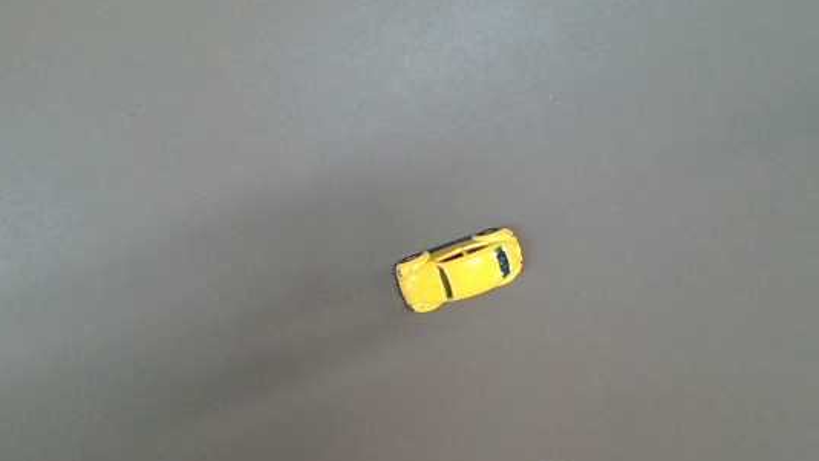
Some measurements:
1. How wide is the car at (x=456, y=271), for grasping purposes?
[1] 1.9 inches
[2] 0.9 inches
1
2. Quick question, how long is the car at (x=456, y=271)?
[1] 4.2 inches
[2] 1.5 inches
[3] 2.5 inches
1
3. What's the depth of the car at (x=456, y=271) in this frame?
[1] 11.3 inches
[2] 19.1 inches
2
